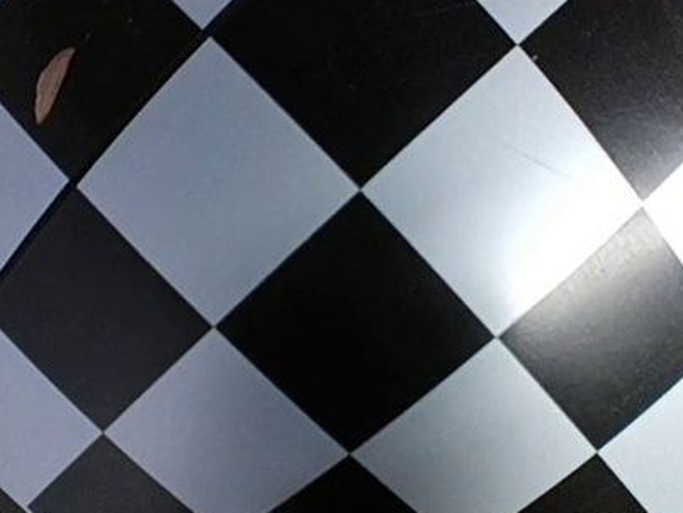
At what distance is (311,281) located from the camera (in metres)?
0.09

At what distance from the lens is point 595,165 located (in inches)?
3.22

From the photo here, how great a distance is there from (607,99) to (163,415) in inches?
3.46

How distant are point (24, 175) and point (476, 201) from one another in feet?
0.23

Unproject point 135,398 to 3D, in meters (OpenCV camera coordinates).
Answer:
(-0.035, 0.024, 0.094)

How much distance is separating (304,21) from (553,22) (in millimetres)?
36

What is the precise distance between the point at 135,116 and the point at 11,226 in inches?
1.17

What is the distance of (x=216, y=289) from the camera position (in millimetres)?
88

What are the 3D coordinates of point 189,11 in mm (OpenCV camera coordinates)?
(-22, -36, 78)

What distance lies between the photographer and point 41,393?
9.5 centimetres

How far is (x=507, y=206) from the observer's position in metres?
0.08

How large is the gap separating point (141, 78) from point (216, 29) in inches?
0.53

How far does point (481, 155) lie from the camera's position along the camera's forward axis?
82mm

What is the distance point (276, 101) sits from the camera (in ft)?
0.27

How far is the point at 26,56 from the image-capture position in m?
0.08

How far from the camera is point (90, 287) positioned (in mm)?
89

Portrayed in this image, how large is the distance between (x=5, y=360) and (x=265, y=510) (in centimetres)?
5.5

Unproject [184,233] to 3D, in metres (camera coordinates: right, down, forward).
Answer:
(-0.024, -0.003, 0.086)
